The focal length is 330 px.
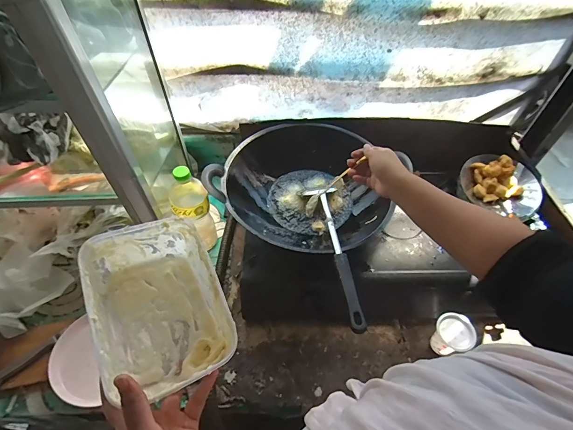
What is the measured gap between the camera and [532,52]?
69.4cm

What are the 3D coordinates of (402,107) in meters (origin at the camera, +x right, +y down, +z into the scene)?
(0.284, -0.260, 0.789)

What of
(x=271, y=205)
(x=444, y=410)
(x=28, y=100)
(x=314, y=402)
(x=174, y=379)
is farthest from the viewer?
(x=271, y=205)

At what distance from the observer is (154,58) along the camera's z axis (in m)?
0.676

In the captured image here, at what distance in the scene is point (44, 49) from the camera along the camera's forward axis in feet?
1.259

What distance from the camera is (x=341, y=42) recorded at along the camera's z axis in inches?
26.32

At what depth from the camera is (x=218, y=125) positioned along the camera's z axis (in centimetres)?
85.2

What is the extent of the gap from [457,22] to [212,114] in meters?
0.570

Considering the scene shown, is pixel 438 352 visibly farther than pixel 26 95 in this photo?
Yes

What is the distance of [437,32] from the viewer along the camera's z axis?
0.648m

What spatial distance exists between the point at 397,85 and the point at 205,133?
49.0cm

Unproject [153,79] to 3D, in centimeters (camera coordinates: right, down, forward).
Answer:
(-27.4, -27.9, 70.3)

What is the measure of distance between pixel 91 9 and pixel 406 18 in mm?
536

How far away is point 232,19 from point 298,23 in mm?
130

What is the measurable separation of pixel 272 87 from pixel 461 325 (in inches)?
25.63

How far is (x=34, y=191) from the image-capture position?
0.782 meters

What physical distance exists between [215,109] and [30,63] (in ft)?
1.456

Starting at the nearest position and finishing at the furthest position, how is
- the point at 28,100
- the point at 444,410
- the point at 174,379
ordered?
1. the point at 444,410
2. the point at 174,379
3. the point at 28,100

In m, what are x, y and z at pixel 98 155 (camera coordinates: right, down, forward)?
(-0.276, -0.088, 0.505)

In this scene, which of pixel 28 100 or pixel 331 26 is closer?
pixel 28 100

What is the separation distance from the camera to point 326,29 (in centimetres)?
65.1

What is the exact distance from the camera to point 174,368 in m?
0.418

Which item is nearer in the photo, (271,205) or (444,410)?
(444,410)
